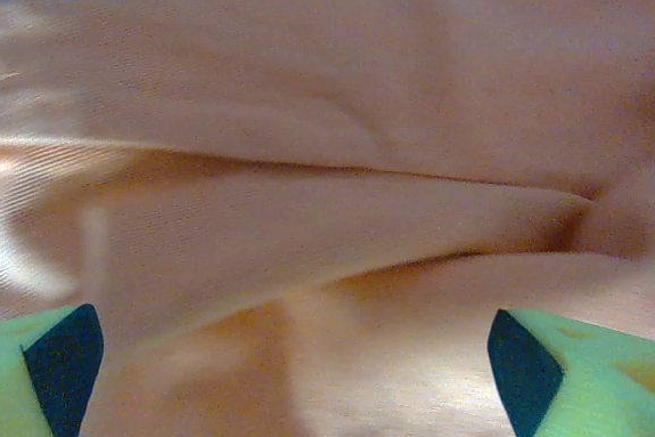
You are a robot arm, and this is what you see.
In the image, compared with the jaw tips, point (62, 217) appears higher.
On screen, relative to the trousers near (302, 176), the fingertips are lower.
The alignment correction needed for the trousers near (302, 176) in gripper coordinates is 0.2 cm to the right and 2.7 cm down.
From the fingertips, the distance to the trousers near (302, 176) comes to 10.0 cm.
